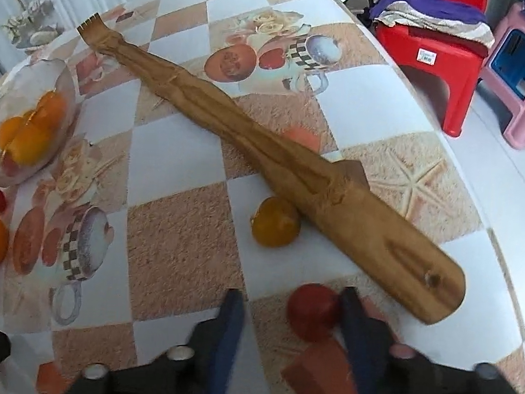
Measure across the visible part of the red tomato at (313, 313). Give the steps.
True size ≈ 2.4 cm
Endpoints: (313, 283), (313, 341)
Apparent size = 341 − 283 = 58 px
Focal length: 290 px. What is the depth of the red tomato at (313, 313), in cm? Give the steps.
Depth = focal length × true size ÷ apparent size = 290 × 2.4 ÷ 58 = 12.0 cm
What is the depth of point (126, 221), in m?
0.149
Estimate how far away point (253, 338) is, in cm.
12.2
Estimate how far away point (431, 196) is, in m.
0.139
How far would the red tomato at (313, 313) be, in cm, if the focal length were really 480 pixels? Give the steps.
Depth = focal length × true size ÷ apparent size = 480 × 2.4 ÷ 58 = 19.9 cm
